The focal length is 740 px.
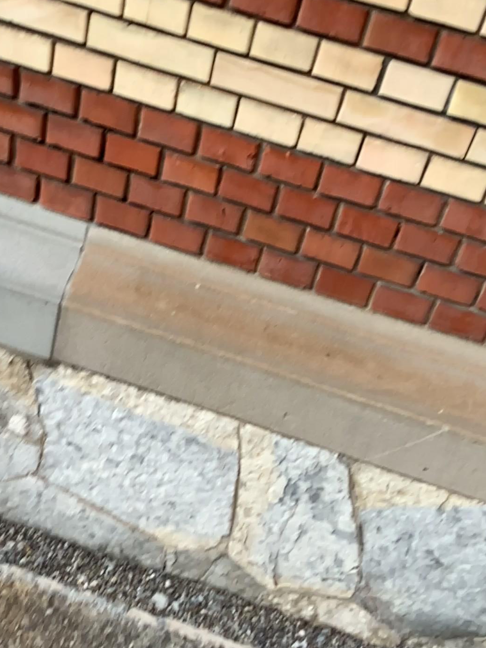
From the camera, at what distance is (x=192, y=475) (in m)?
1.76

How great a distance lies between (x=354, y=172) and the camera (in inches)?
56.2

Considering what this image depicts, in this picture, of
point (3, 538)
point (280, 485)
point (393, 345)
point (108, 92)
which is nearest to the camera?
point (108, 92)

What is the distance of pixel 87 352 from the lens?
64.2 inches

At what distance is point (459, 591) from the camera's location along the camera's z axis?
69.9 inches

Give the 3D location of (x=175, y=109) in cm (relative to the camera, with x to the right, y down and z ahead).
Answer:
(-13, -42, 143)

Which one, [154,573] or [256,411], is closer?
[256,411]

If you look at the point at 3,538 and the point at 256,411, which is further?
the point at 3,538

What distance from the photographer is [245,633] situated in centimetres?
184

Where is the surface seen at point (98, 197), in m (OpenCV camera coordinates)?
(-0.31, -0.27, 1.55)

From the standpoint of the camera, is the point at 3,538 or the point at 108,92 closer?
the point at 108,92

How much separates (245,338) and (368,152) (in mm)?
464

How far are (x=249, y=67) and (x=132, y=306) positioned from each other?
553 millimetres

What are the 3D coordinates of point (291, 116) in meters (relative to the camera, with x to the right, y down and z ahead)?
(0.09, -0.40, 1.40)

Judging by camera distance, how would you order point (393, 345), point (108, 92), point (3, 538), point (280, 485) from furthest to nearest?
point (3, 538), point (280, 485), point (393, 345), point (108, 92)

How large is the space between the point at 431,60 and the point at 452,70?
0.04m

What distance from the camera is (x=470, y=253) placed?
1467 millimetres

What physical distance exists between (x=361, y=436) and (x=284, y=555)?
1.40ft

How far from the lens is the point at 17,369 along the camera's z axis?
1716 millimetres

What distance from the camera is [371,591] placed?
6.01 feet

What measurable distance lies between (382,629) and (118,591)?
661mm

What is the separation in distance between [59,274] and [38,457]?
0.50 m

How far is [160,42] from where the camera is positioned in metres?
1.38
